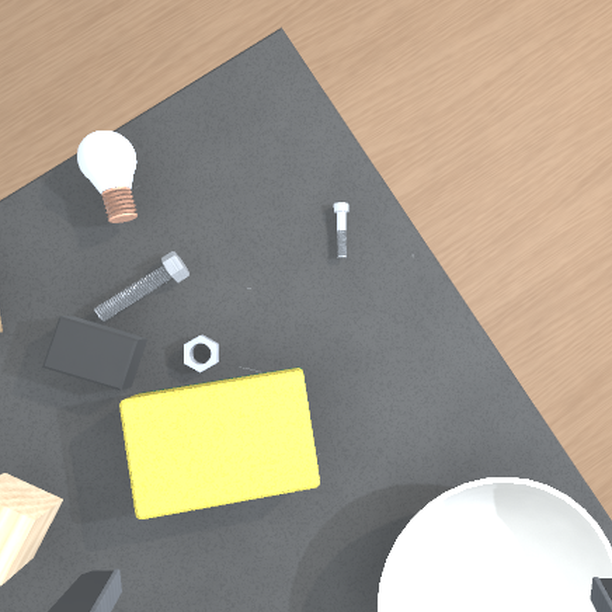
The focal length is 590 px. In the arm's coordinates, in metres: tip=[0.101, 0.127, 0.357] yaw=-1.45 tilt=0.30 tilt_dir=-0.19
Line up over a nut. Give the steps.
Nut: pixel (190, 355)
Going straight down, the gripper lands at: (317, 400)
Gap right in the image: about -0.077 m
Gap up in the image: about 0.028 m
Image right, in the arm's axes = (cos(yaw), sin(yaw)) = (cos(-1.45), sin(-1.45)) = (0.121, -0.993)
Image up, in the arm's axes = (-sin(yaw), cos(yaw)) = (0.993, 0.121)
Move = gap right * image right + gap up * image up = -0.077 * (0.121, -0.993) + 0.028 * (0.993, 0.121) = (0.018, 0.080) m
Target = tip + move = (0.101, 0.127) + (0.018, 0.080) = (0.119, 0.207) m
Distance to move = sqrt(0.018^2 + 0.080^2) = 0.082 m
Lined up already (within 0.02 m)? 0.082 >= 0.02, so no
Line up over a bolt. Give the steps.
Bolt: pixel (341, 228)
Going straight down, the gripper lands at: (317, 400)
Gap right in the image: about 0.013 m
Gap up in the image: about 0.107 m
Image right, in the arm's axes = (cos(yaw), sin(yaw)) = (cos(-1.45), sin(-1.45)) = (0.121, -0.993)
Image up, in the arm's axes = (-sin(yaw), cos(yaw)) = (0.993, 0.121)
Move = gap right * image right + gap up * image up = 0.013 * (0.121, -0.993) + 0.107 * (0.993, 0.121) = (0.108, 0.000) m
Target = tip + move = (0.101, 0.127) + (0.108, 0.000) = (0.209, 0.127) m
Distance to move = sqrt(0.108^2 + 0.000^2) = 0.108 m
Lined up already (within 0.02 m)? 0.108 >= 0.02, so no
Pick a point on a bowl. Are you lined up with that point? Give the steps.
Bowl: pixel (496, 566)
Going straight down, the gripper lands at: (317, 400)
Gap right in the image: about 0.113 m
Gap up in the image: about -0.102 m
Image right, in the arm's axes = (cos(yaw), sin(yaw)) = (cos(-1.45), sin(-1.45)) = (0.121, -0.993)
Image up, in the arm's axes = (-sin(yaw), cos(yaw)) = (0.993, 0.121)
Move = gap right * image right + gap up * image up = 0.113 * (0.121, -0.993) + (-0.102) * (0.993, 0.121) = (-0.088, -0.125) m
Target = tip + move = (0.101, 0.127) + (-0.088, -0.125) = (0.013, 0.002) m
Distance to move = sqrt((-0.088)^2 + (-0.125)^2) = 0.153 m
Lined up (within 0.02 m)? 0.153 >= 0.02, so no
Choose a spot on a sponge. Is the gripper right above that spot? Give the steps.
Sponge: pixel (219, 442)
Going straight down, the gripper lands at: (317, 400)
Gap right in the image: about -0.055 m
Gap up in the image: about -0.020 m
Image right, in the arm's axes = (cos(yaw), sin(yaw)) = (cos(-1.45), sin(-1.45)) = (0.121, -0.993)
Image up, in the arm's axes = (-sin(yaw), cos(yaw)) = (0.993, 0.121)
Move = gap right * image right + gap up * image up = -0.055 * (0.121, -0.993) + (-0.020) * (0.993, 0.121) = (-0.027, 0.052) m
Target = tip + move = (0.101, 0.127) + (-0.027, 0.052) = (0.074, 0.179) m
Distance to move = sqrt((-0.027)^2 + 0.052^2) = 0.059 m
Lined up (within 0.02 m)? 0.059 >= 0.02, so no
